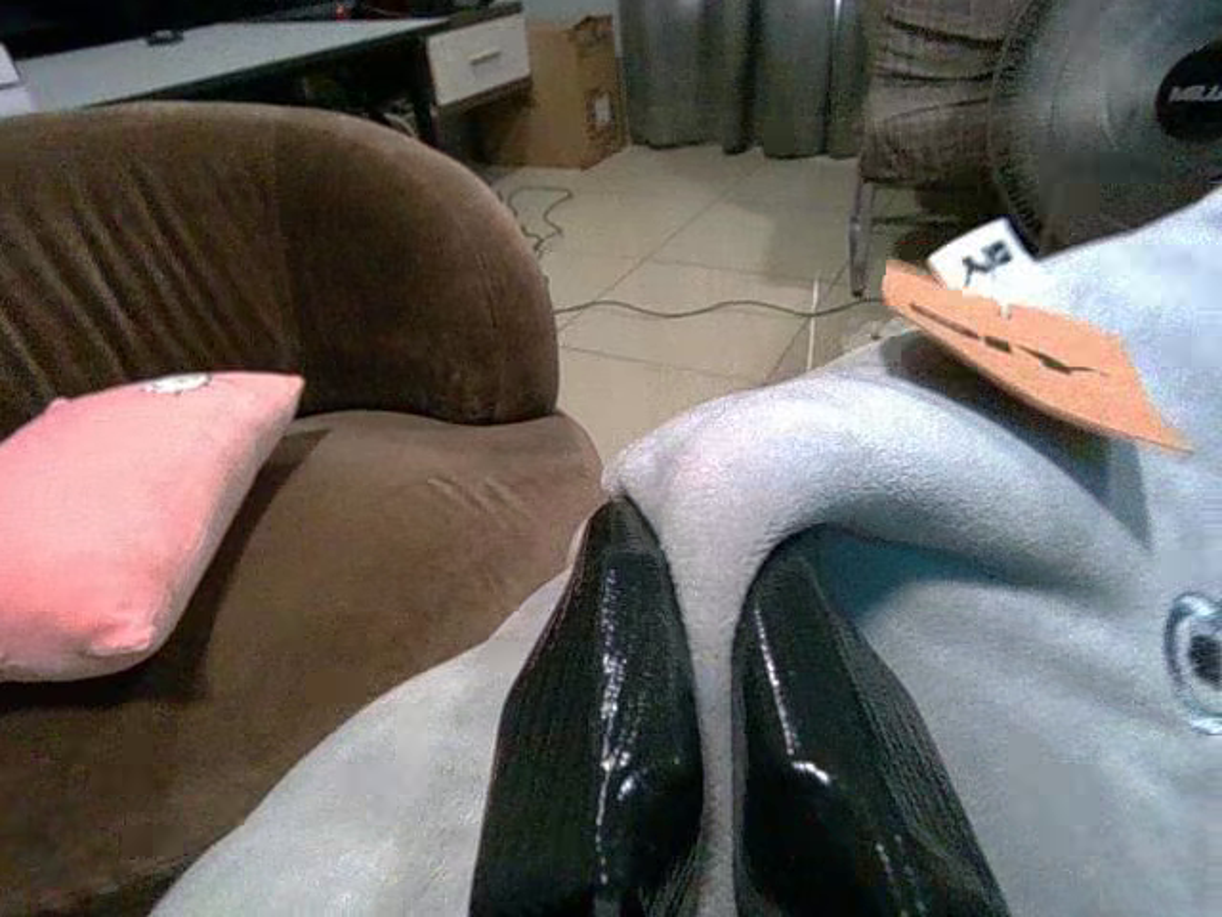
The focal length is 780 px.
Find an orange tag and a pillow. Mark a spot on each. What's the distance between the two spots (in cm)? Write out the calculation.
Orange tag: at (1066, 367), depth ≈ 12.3 cm
Pillow: at (125, 486), depth ≈ 59.5 cm
Offset in the image plane ≈ 44.9 cm
Depth offset = 59.5 - 12.3 = 47.2 cm
Straight-line distance = sqrt(offset in the image plane^2 + depth offset^2) = sqrt(44.9^2 + 47.2^2) = 65.1 cm
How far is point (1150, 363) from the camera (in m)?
0.146
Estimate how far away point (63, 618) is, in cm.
49.9
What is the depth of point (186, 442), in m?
0.657
